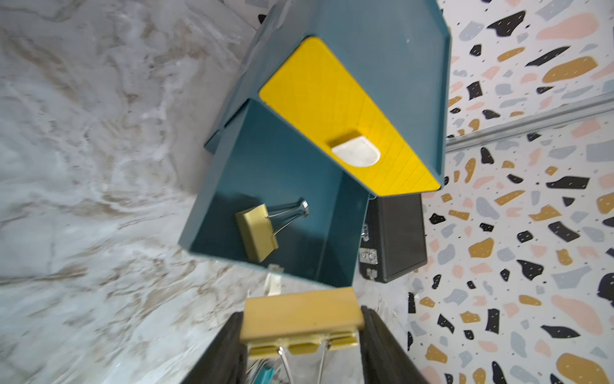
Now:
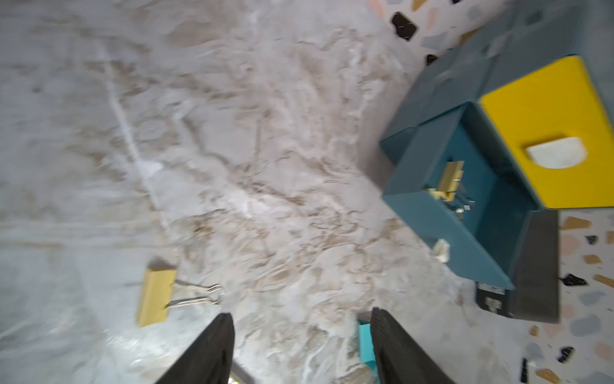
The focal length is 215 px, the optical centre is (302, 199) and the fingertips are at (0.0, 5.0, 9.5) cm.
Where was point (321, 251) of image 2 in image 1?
[140, 320]
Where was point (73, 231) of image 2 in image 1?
out of view
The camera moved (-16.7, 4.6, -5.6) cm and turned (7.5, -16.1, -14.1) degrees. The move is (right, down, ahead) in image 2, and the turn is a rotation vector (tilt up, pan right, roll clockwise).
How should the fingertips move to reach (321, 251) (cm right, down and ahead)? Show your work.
Same point in image 1: (140, 320)
Lens distortion: small
Without the rotation = (140, 320) rotated by (-7.5, 16.1, 14.1) degrees = (189, 302)
Shift in x = 189 - 321 = -132 px
Pixels from centre = 189 - 302 = -113 px
Depth = (focal length * move right - pixels from centre * move ahead) / shift = (215 * (-16.7) - (-113) * (-5.6)) / (-132) = (-3590.5 - 632.8) / (-132) = -4223.3 / (-132) = 32.0 cm
Right of the camera: about 2.8 cm
Down from the camera: about 7.2 cm
From the fingertips = (right, down, depth) - fingertips = (2.8, 7.2, 32.0) - (0.0, 5.0, 9.5) = (2.8, 2.2, 22.5) cm
Is that point where the fingertips would close? no
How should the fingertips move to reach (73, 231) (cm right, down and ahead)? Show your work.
Same point in image 1: out of view, so can't triangulate
Depth by eye: about 20.9 cm
Right of the camera: about -22.3 cm
Down from the camera: about 2.9 cm
From the fingertips = (right, down, depth) - fingertips = (-22.3, 2.9, 20.9) - (0.0, 5.0, 9.5) = (-22.3, -2.1, 11.4) cm
Is that point where the fingertips would close? no
